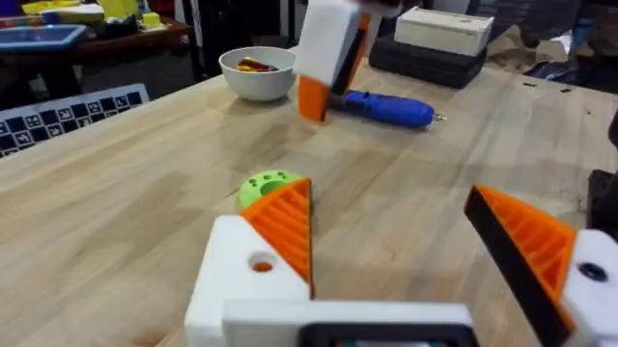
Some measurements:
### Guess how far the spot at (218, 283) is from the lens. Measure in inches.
That's 4.8 in.

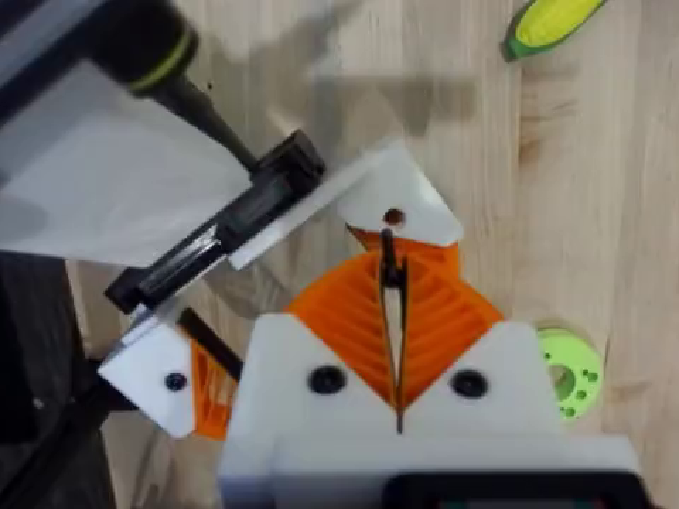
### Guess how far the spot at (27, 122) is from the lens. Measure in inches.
That's 4.8 in.

